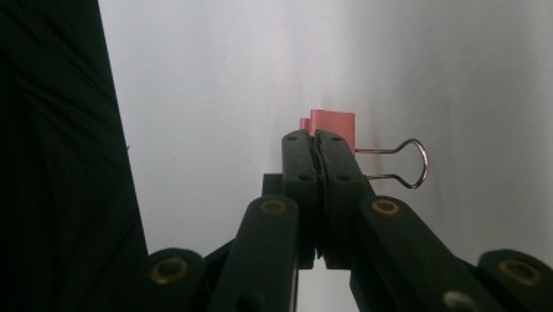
Tell which is farther away: pixel (487,139) or pixel (90,227). Answer: pixel (90,227)
So how far away from us is pixel (440,106) in this picture? Answer: ~17 centimetres
Estimate the real-world distance between pixel (165,22) and pixel (440,106). Answer: ~16 centimetres
Please tell me the depth of pixel (323,82) as seen from the camera. Answer: ~17 centimetres
